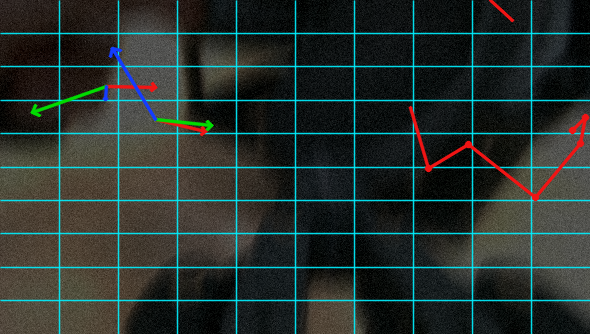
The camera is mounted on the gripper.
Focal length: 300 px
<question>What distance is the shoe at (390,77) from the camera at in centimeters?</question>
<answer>13.9</answer>
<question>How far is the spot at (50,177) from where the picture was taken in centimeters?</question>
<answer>22.6</answer>
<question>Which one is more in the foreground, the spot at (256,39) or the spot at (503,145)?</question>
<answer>spot at (503,145)</answer>
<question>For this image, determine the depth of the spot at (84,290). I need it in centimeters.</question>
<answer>16.6</answer>
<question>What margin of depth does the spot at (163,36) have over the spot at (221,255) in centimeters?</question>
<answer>27.5</answer>
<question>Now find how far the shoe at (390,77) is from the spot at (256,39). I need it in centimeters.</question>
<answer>10.3</answer>
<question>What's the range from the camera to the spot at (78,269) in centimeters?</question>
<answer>17.4</answer>
